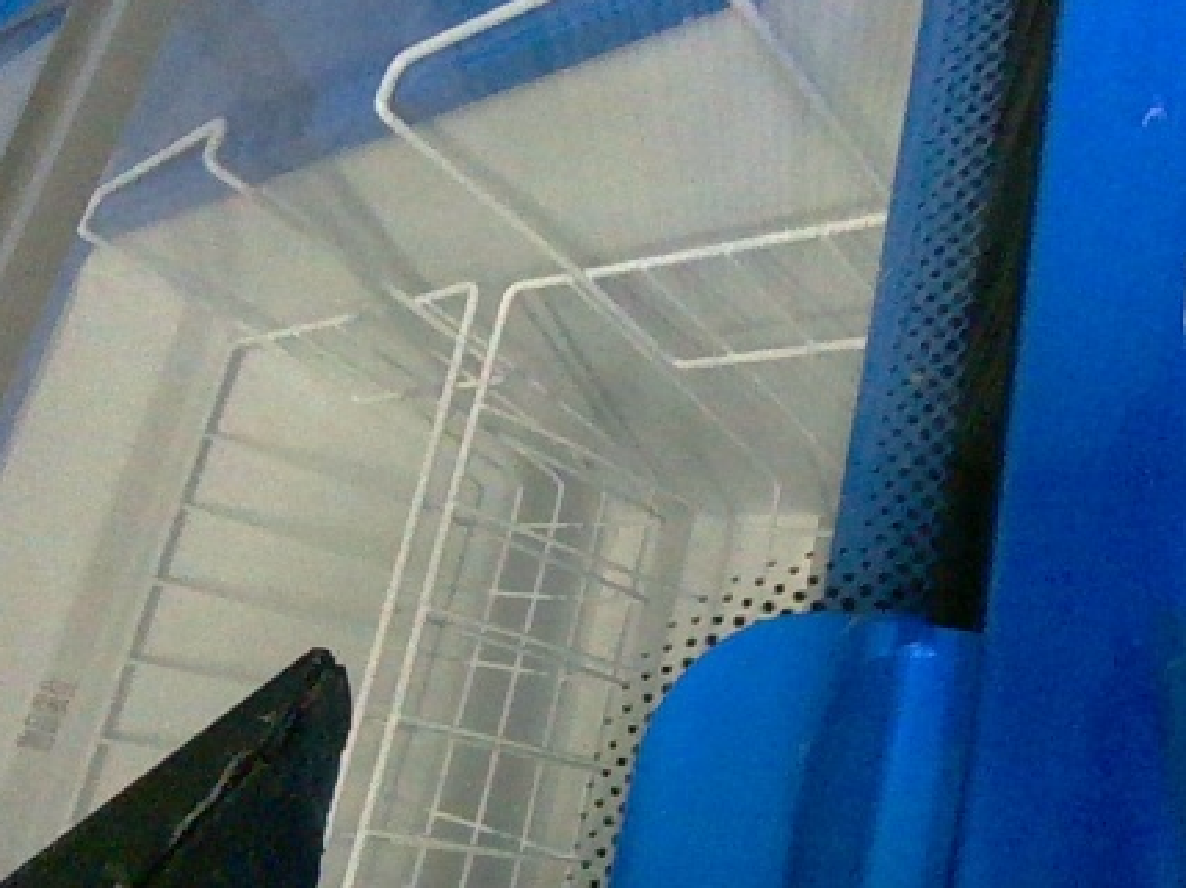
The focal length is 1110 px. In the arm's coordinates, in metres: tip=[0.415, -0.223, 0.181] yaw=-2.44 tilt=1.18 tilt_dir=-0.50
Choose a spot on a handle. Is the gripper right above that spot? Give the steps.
Handle: at (745, 781)
Spot straight below the gripper: (923, 756)
Error right in the picture ≈ -0.020 m
Error up in the picture ≈ -0.001 m
Picture right, in the arm's axes = (cos(yaw), sin(yaw)) = (cos(-2.44), sin(-2.44)) = (-0.764, -0.645)
Picture up, in the arm's axes = (-sin(yaw), cos(yaw)) = (0.645, -0.764)
Move = error right × picture right + error up × picture up = -0.020 × (-0.764, -0.645) + (-0.001) × (0.645, -0.764) = (0.015, 0.014) m
New position = tip + move = (0.415, -0.223) + (0.015, 0.014) = (0.430, -0.209) m
Length of the move = √(0.015² + 0.014²) = 0.021 m
Lined up (within 0.02 m)? 0.021 ≥ 0.02, so no
